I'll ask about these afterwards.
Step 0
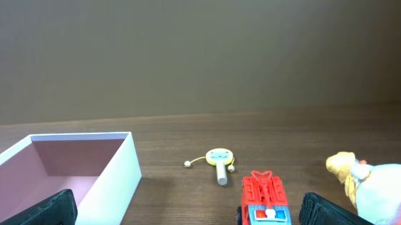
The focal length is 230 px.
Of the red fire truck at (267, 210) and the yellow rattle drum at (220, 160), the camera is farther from the yellow rattle drum.
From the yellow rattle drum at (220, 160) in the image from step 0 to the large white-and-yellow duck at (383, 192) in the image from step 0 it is 22.8 centimetres.
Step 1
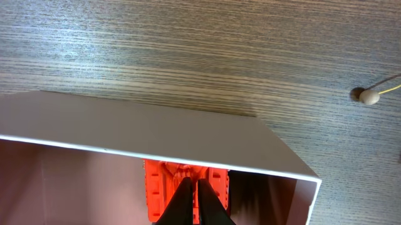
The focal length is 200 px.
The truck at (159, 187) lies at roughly 11.1 centimetres from the camera.
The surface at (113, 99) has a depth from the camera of 17.1 centimetres.
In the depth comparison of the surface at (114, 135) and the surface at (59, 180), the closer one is the surface at (114, 135).
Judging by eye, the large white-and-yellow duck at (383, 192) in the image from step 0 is 25.7 centimetres from the camera.
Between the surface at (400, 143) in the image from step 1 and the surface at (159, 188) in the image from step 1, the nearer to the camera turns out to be the surface at (159, 188) in the image from step 1.
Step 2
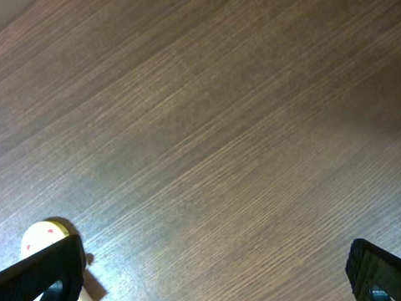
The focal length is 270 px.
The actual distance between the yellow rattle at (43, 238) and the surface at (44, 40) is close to 21.0 centimetres.
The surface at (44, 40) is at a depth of 30.6 centimetres.
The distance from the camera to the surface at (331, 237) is 25.0 centimetres.
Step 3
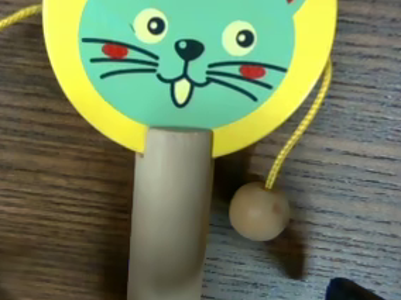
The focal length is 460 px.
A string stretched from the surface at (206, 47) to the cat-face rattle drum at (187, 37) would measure 0.4 centimetres.
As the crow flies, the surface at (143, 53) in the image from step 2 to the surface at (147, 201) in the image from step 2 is 15.4 centimetres.
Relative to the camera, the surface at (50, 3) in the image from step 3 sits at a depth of 7.4 centimetres.
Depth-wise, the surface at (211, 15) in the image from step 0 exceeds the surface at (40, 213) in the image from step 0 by 45.7 centimetres.
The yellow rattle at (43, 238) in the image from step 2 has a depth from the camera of 28.5 centimetres.
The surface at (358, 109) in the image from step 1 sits 16.7 centimetres from the camera.
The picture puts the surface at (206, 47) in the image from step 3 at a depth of 8.0 centimetres.
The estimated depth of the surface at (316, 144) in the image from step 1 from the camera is 17.5 centimetres.
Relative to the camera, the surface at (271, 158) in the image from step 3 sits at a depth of 10.1 centimetres.
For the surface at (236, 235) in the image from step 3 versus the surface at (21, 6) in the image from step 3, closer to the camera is the surface at (21, 6) in the image from step 3.
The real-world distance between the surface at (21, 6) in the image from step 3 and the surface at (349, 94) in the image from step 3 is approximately 6.8 centimetres.
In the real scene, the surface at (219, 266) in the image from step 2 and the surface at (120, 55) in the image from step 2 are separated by 23.9 centimetres, point to point.
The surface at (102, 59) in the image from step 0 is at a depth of 57.8 centimetres.
